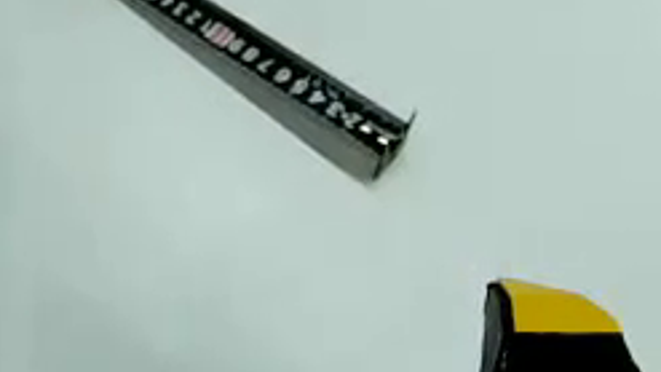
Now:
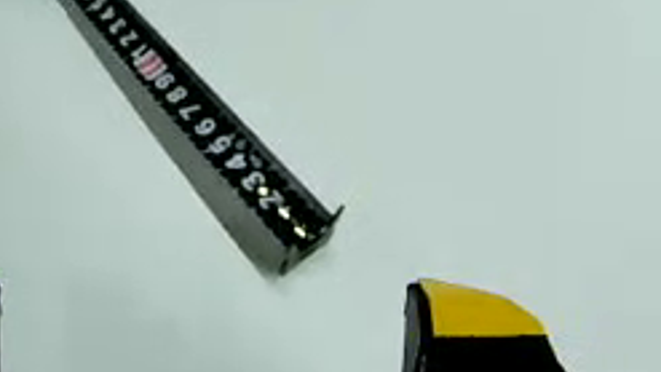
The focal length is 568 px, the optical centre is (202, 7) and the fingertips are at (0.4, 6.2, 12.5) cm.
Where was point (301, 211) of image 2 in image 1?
[380, 124]
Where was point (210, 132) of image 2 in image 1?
[287, 78]
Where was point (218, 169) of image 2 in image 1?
[305, 105]
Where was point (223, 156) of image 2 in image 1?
[305, 95]
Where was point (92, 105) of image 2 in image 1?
[170, 78]
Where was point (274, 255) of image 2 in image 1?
[365, 163]
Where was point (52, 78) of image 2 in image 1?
[131, 61]
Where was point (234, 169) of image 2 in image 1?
[317, 103]
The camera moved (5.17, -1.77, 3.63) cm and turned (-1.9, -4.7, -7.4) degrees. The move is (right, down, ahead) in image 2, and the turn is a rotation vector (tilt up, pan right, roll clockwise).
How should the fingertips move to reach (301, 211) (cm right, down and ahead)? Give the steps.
Same point in image 1: (380, 124)
Lens distortion: small
Corrected for the turn = (380, 124) rotated by (1.9, 4.7, 7.4) degrees = (415, 133)
Disparity in x = 415 - 301 = 114 px
Pixels from centre = 415 - 202 = 213 px
Depth = (focal length × move right - pixels from centre × move ahead) / disparity = (568 × 5.17 - 213 × 3.63) / 114 = (2936.56 - 773.19) / 114 = 2163.37 / 114 = 19.0 cm
Right of the camera ≈ 3.5 cm
Down from the camera ≈ 7.2 cm
From the fingertips = (right, down, depth) - fingertips = (3.5, 7.2, 19.0) - (0.4, 6.2, 12.5) = (3.1, 1.0, 6.5) cm
Would closing now pinch that exact spot? no
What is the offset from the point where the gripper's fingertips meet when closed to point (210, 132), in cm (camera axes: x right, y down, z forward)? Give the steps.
Same point in image 1: (287, 78)
Lens distortion: small
Corrected for the turn = (287, 78) rotated by (1.9, 4.7, 7.4) degrees = (326, 73)
Disparity in x = 326 - 210 = 116 px
Pixels from centre = 326 - 202 = 124 px
Depth = (focal length × move right - pixels from centre × move ahead) / disparity = (568 × 5.17 - 124 × 3.63) / 116 = (2936.56 - 450.12) / 116 = 2486.44 / 116 = 21.4 cm
Right of the camera = (x - centre x) × depth / focal length = (210 - 202) × 21.4 / 568 = 0.3 cm
Down from the camera = (y - centre y) × depth / focal length = (132 - 7) × 21.4 / 568 = 4.7 cm
From the fingertips = (right, down, depth) - fingertips = (0.3, 4.7, 21.4) - (0.4, 6.2, 12.5) = (-0.1, -1.5, 8.9) cm
Would closing now pinch that exact spot? no
